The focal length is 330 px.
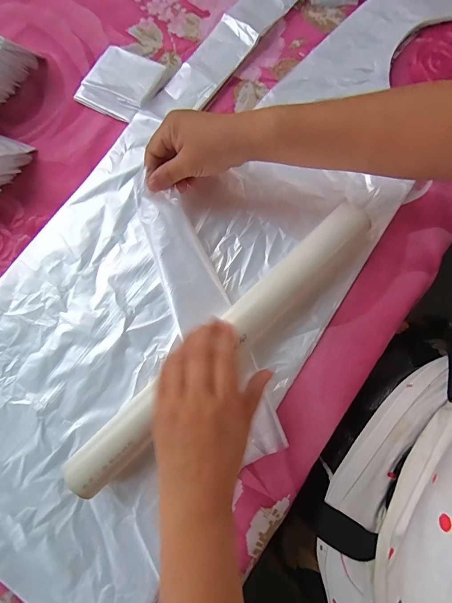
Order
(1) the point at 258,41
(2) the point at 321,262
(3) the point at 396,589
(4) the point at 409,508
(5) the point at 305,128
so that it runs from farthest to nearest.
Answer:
(1) the point at 258,41
(2) the point at 321,262
(5) the point at 305,128
(4) the point at 409,508
(3) the point at 396,589

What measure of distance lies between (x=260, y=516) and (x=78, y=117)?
0.477 meters

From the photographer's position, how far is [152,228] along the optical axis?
0.337 m

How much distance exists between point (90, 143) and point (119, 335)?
233 millimetres

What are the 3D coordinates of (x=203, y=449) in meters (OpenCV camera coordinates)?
(-0.016, 0.101, 0.227)

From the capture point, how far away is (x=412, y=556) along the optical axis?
0.202 metres

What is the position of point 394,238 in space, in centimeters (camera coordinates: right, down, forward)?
(18.0, -6.7, 35.7)

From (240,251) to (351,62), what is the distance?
26.1 cm

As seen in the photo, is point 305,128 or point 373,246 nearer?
point 305,128

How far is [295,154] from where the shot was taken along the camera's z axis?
301 millimetres

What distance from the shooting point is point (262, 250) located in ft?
1.163

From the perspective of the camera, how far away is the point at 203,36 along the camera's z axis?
16.44 inches

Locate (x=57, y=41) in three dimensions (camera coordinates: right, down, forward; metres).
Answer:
(-0.211, -0.325, 0.417)

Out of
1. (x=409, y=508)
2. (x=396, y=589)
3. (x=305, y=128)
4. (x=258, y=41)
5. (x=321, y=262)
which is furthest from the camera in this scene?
(x=258, y=41)

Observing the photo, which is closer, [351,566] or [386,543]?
[386,543]

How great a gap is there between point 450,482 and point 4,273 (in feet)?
1.390

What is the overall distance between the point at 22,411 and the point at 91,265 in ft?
0.516

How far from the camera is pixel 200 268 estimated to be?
13.34 inches

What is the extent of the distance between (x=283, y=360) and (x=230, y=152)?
20.3 centimetres

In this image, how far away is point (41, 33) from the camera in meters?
0.420

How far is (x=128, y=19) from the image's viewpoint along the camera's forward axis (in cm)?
42.3

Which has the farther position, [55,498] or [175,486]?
[55,498]

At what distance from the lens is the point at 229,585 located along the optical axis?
21.7 centimetres
